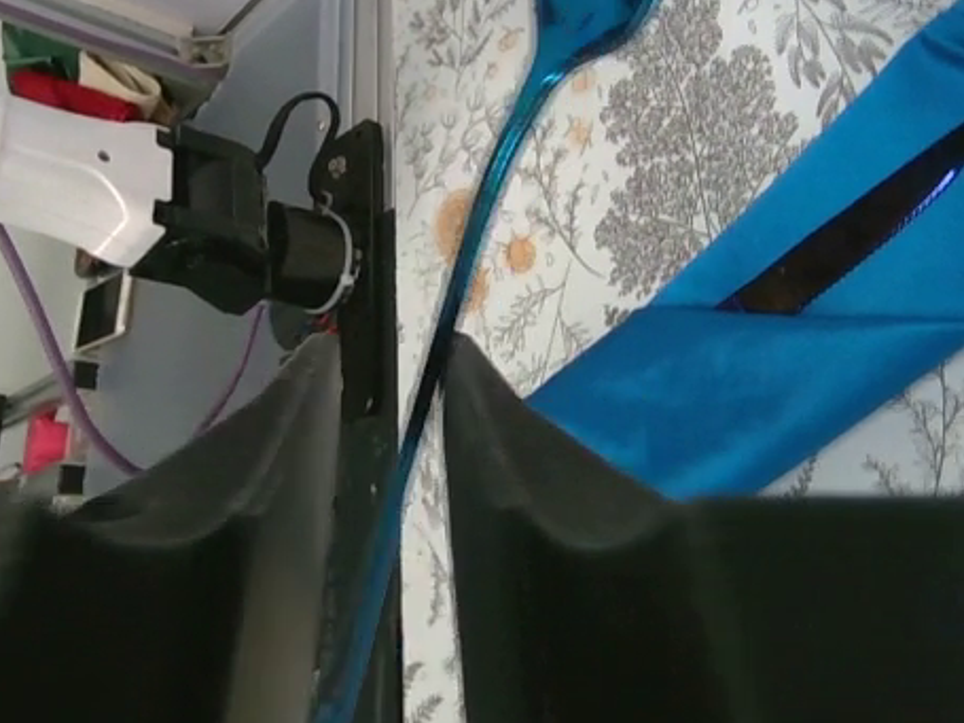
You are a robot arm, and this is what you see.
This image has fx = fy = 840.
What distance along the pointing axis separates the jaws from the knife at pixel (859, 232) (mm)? ~108 millimeters
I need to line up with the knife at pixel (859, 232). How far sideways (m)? Right: 0.162 meters
